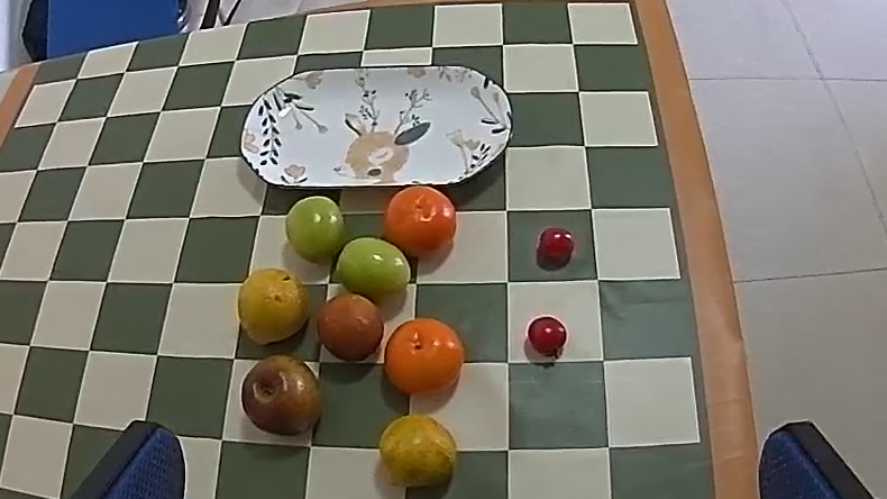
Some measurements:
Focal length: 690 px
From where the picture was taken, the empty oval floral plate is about 0.708 metres away.
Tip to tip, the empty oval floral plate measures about 0.281 metres.
